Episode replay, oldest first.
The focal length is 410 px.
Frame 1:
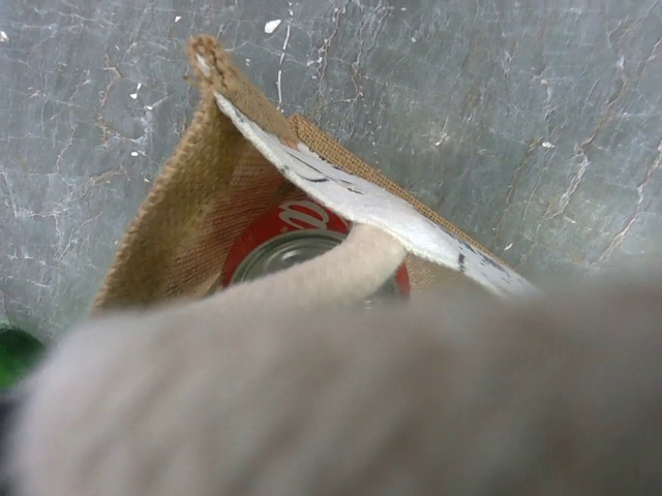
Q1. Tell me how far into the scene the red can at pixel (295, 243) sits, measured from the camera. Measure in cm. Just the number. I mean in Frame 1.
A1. 11.6

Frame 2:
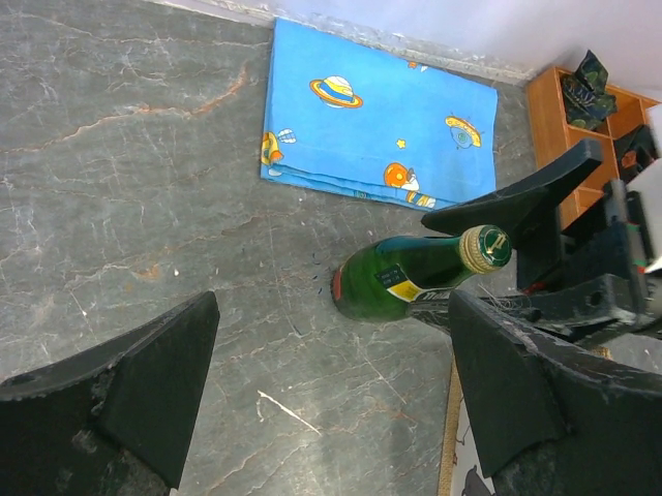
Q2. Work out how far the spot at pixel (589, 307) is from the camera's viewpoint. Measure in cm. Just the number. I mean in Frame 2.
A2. 19.3

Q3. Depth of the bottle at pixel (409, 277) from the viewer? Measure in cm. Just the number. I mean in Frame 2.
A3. 27.7

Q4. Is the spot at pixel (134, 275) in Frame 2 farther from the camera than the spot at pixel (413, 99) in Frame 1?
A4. yes

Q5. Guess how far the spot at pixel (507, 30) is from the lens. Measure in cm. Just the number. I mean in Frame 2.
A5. 46.8

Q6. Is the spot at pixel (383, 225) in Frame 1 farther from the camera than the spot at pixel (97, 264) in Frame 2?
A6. no

